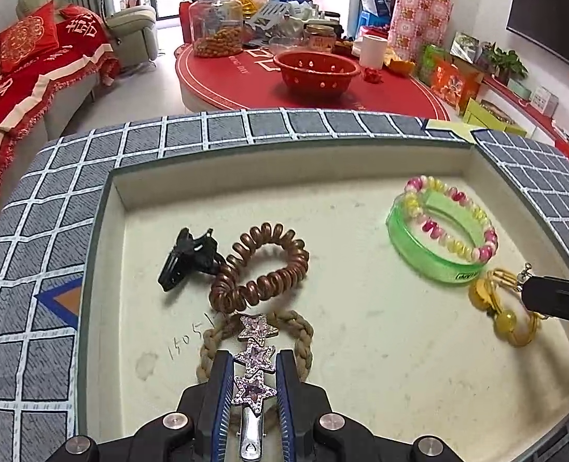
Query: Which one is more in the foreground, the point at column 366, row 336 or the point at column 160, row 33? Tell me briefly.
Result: The point at column 366, row 336 is nearer the lens.
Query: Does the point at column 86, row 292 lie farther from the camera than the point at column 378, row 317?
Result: no
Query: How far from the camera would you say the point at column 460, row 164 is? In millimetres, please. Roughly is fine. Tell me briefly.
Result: The point at column 460, row 164 sits about 249 mm away.
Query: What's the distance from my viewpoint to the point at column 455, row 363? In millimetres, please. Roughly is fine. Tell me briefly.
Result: Looks like 139 mm.
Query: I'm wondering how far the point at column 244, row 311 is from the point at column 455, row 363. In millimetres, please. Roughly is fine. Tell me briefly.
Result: I'd say 113 mm.
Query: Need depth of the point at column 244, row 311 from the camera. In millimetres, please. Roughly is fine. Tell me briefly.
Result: Looks like 151 mm.
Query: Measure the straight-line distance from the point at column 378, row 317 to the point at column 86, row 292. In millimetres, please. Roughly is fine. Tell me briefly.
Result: I get 142 mm.
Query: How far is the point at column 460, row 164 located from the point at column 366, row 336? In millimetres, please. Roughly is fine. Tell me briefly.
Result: Looks like 190 mm.
